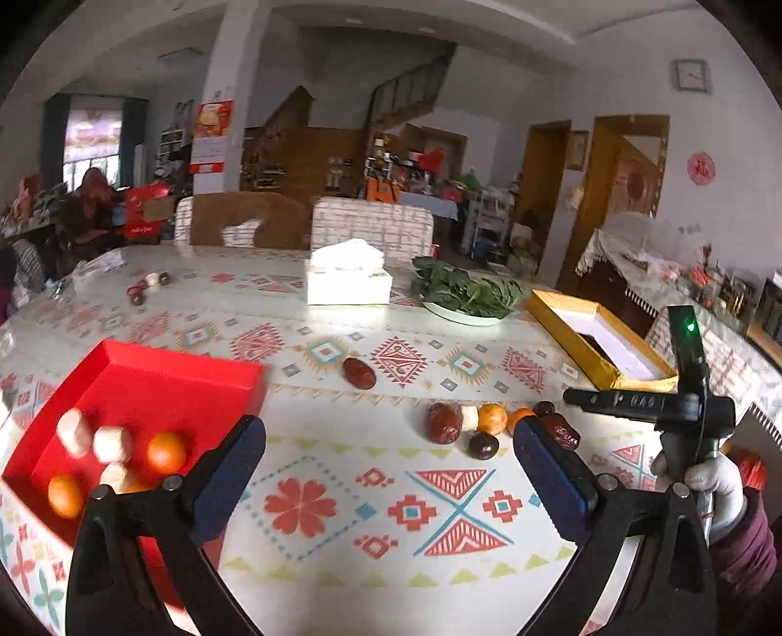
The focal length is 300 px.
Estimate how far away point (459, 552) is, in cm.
17.0
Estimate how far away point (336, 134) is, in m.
3.512
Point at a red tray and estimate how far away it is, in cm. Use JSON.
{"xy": [147, 387], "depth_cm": 24.2}
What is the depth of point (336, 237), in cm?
93.4
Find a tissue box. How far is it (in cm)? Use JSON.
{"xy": [348, 279], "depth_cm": 46.4}
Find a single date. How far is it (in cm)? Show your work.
Position in the image: (359, 373)
Edges: (343, 361), (374, 386)
Size in pixels = √((374 - 343)² + (386 - 361)²) = 40 px
True size ≈ 4.3 cm
Depth = focal length × true size / size in pixels = 300 × 4.3 / 40 = 32.2 cm
